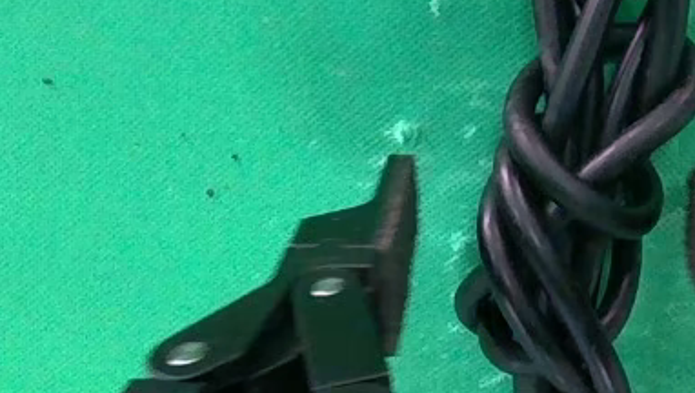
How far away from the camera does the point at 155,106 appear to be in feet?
0.68

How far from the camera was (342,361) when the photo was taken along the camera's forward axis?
10.6 centimetres

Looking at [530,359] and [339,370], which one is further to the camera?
[530,359]

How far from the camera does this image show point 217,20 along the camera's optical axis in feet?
0.65

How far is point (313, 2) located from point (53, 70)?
69mm

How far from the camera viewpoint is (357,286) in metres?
0.12

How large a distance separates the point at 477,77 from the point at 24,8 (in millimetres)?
113

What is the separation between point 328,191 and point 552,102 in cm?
6.8

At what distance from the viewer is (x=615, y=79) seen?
0.502ft

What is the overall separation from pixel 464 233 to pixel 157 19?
3.58 inches

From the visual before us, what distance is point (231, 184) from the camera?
208 millimetres

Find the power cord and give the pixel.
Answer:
(579, 162)

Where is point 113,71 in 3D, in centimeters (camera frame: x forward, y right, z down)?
(20.9, -5.6, -3.1)

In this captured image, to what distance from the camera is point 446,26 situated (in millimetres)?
184

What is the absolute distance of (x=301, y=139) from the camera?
0.656 feet

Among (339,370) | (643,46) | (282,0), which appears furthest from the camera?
(282,0)

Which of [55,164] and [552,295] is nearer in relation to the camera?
[552,295]

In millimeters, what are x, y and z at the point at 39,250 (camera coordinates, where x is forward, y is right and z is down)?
(227, -79, 14)
